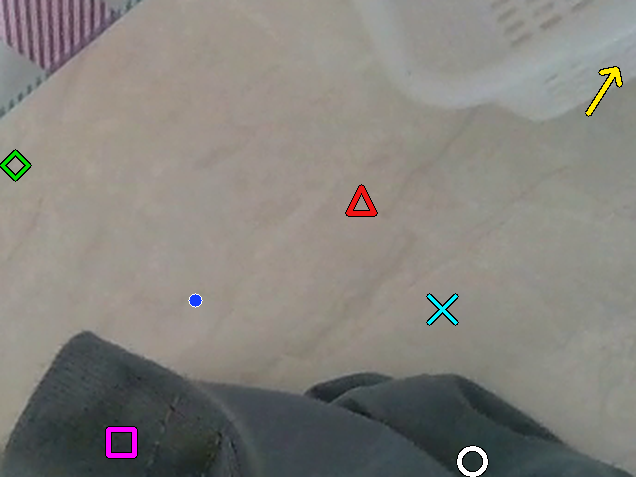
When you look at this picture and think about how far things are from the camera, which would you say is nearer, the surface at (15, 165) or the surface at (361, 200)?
The surface at (361, 200).

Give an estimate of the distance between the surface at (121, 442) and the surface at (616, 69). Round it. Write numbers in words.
Thirty-two centimetres.

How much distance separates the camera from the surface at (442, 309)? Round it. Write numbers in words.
Thirty-seven centimetres.

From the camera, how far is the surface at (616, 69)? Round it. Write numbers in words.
Thirty-four centimetres.

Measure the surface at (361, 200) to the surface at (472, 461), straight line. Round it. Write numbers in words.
Sixteen centimetres.

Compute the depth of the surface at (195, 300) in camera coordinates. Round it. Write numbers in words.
Forty-five centimetres.

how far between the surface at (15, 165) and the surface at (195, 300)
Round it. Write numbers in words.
Twenty-five centimetres.

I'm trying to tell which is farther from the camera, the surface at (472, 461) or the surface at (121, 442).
The surface at (472, 461).

